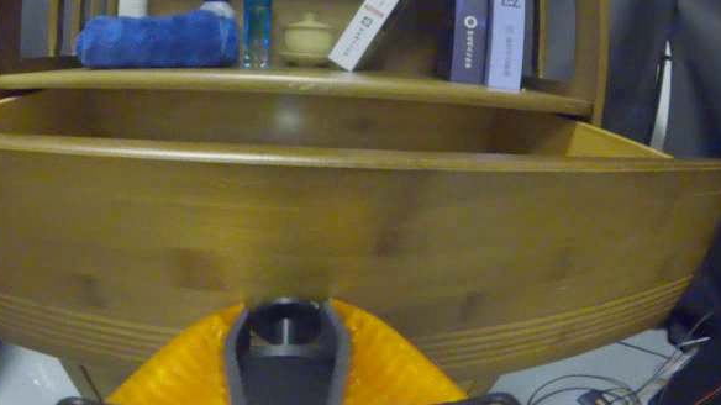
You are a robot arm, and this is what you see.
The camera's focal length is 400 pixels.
1. closer to camera: the small beige lidded jar at (306, 38) or the drawer at (279, 237)?
the drawer
2. What's the depth of the slim blue bottle at (257, 20) in this frame (cm)? A rough figure will do. Spell it out.
forty-eight centimetres
3. What's the depth to the surface at (546, 132) (cm)? A rough figure will do. Spell it out.
thirty-five centimetres
4. From this vantage point, how far off is the surface at (572, 20) (cm)? A rough figure will do. Spell it out.
sixty-five centimetres
5. How far back from the lens is the folded blue towel at (154, 38) (cm)? A rough figure will do. Spell it out.
thirty-two centimetres
6. So how far away from us is the surface at (183, 182) in this picture (cm)? A rough figure will do. Spell it out.
thirteen centimetres
7. How far do you reckon the folded blue towel at (154, 38) is from the small beige lidded jar at (306, 38) (cm)? A rough figure will do. Spell it out.
twenty-one centimetres
